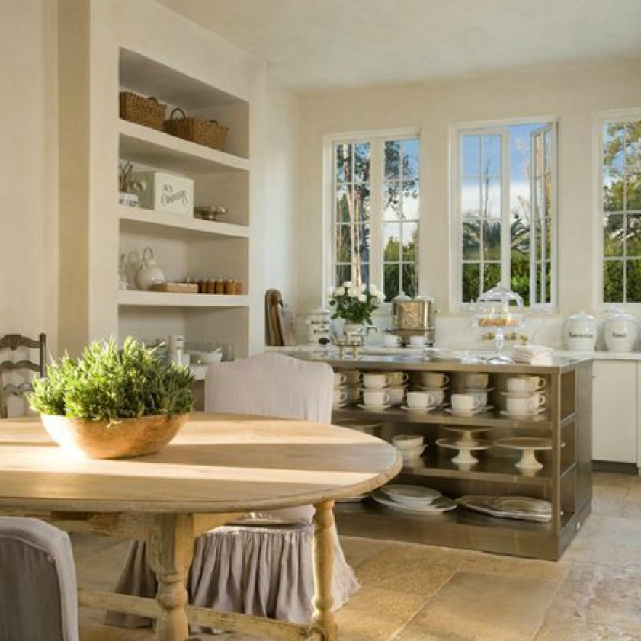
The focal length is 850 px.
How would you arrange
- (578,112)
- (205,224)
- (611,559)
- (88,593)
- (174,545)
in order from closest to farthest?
(174,545), (88,593), (611,559), (205,224), (578,112)

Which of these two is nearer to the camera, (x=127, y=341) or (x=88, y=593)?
(x=127, y=341)

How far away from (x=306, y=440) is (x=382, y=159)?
5.01 m

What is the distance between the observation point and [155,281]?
4.97m

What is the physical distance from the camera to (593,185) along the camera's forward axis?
6.18 metres

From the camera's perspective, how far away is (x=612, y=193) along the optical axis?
621 centimetres

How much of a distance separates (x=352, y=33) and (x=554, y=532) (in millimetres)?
3449

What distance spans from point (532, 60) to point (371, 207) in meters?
1.68

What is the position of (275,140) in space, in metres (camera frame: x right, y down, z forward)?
(-0.35, -1.41, 6.66)

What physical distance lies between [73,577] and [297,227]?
245 inches

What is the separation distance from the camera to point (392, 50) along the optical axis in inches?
231

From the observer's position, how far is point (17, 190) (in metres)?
4.12

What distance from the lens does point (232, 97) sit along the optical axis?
18.5 ft

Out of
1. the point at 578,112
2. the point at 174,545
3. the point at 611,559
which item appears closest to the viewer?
the point at 174,545

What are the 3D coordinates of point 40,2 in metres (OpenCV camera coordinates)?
(-1.40, -1.59, 4.26)

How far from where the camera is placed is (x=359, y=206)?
700 centimetres

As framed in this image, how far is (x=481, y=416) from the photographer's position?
377 cm

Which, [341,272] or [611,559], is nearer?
[611,559]

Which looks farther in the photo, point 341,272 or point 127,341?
point 341,272

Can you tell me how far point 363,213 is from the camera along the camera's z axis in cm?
699

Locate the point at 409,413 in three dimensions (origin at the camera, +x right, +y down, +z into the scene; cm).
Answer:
(40, 42, 388)

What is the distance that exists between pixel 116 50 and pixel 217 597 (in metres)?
2.95

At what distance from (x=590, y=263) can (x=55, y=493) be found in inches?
206
